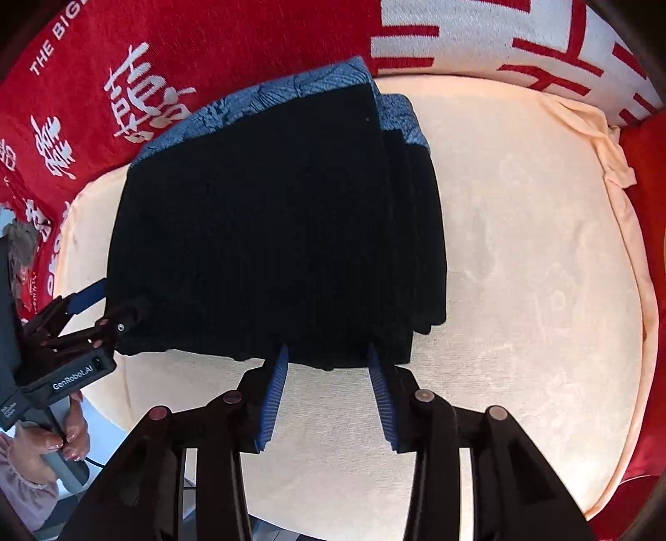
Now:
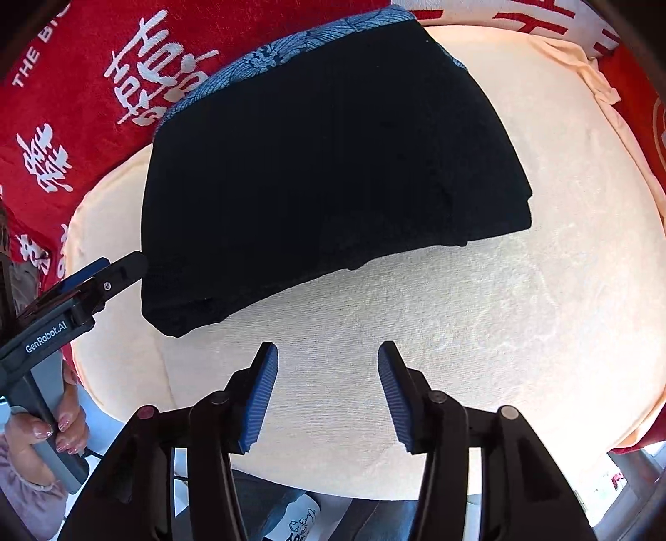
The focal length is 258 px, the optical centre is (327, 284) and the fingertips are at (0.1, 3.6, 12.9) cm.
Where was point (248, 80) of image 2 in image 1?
[199, 139]
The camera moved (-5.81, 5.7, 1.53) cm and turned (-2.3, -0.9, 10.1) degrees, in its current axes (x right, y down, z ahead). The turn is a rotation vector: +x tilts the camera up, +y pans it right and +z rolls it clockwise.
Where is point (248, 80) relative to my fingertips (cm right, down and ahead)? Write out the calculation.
Match in image 1: (199, 139)
Lens distortion: too large to triangulate
Depth ≈ 14.4 cm
Right of the camera ≈ -6.0 cm
Down from the camera ≈ -15.7 cm
From the fingertips = (right, down, depth) − fingertips = (-6.0, -15.7, 14.4) − (0.1, 3.6, 12.9) = (-6.1, -19.3, 1.5) cm
Between the fingers? no
